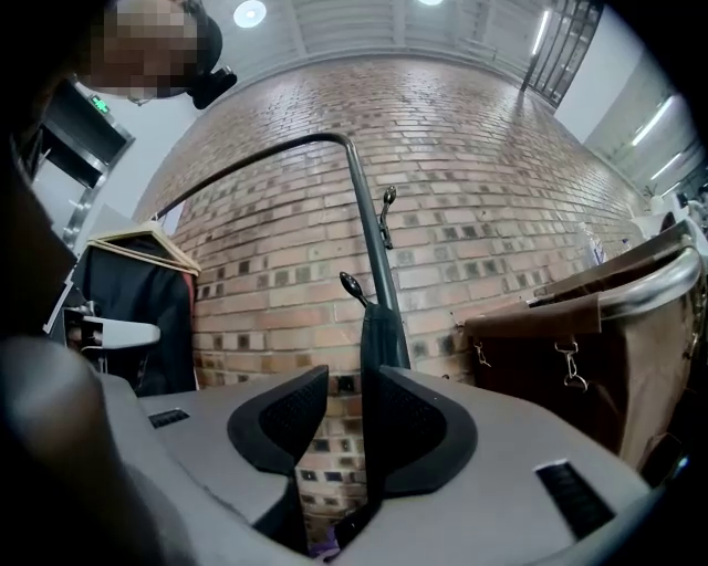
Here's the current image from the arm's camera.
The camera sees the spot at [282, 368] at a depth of four hundred fourteen millimetres.
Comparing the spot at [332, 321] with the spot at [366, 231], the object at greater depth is the spot at [332, 321].
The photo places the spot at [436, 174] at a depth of five hundred forty-five millimetres.
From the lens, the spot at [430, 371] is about three hundred seventy-eight millimetres away.
